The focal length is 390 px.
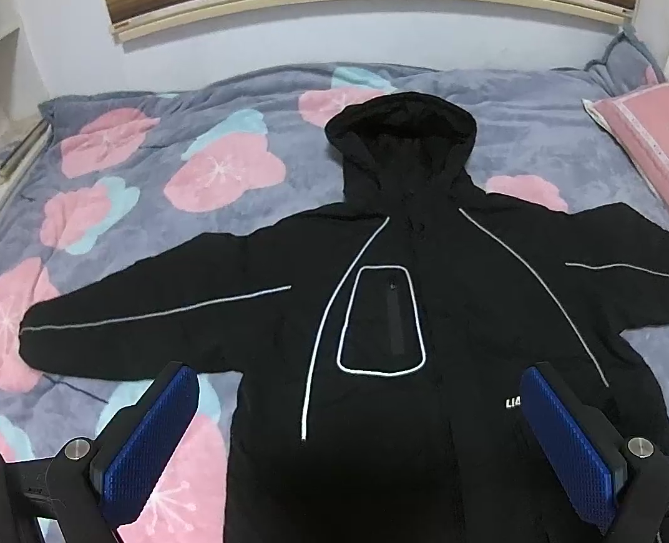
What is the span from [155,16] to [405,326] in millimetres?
882

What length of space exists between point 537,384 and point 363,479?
324mm

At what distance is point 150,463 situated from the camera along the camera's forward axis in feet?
0.268

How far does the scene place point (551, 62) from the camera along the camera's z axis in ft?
2.733

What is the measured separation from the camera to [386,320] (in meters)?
0.487

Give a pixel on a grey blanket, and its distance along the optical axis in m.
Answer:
(134, 213), 0.663 m

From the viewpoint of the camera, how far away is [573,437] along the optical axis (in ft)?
0.241

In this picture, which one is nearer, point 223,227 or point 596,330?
point 596,330

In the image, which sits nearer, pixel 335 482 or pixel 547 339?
pixel 335 482

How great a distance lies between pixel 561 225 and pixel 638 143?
1.189ft

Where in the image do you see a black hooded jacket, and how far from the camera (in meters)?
(384, 325), 0.481 meters

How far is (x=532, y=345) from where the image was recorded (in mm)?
438

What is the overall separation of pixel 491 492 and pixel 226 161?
0.700m

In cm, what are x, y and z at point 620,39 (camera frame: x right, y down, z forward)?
(77.6, -63.4, 69.3)

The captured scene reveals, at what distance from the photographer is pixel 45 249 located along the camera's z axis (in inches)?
24.52

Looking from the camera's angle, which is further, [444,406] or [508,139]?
[508,139]

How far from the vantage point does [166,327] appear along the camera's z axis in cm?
49.8

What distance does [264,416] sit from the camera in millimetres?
410

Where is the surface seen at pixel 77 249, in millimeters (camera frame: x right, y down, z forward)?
(-496, -34, 620)
